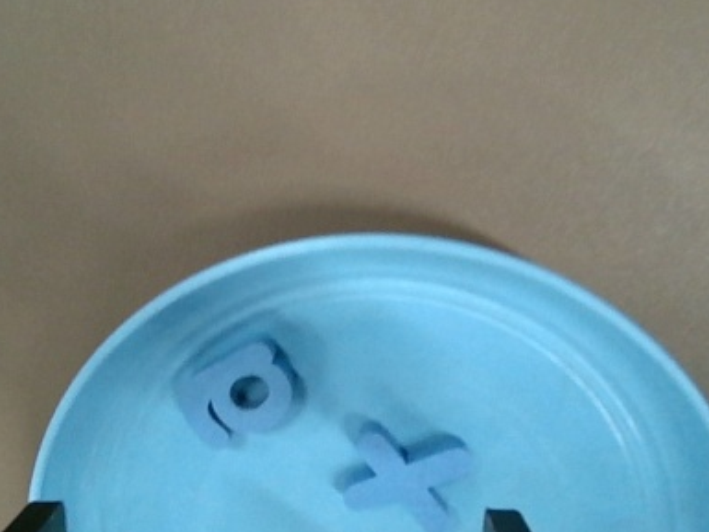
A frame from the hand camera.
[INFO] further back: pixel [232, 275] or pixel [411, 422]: Pixel [411, 422].
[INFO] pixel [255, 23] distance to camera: 7.4 inches.
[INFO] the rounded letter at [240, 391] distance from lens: 8.0 inches.
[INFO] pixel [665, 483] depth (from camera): 7.8 inches.
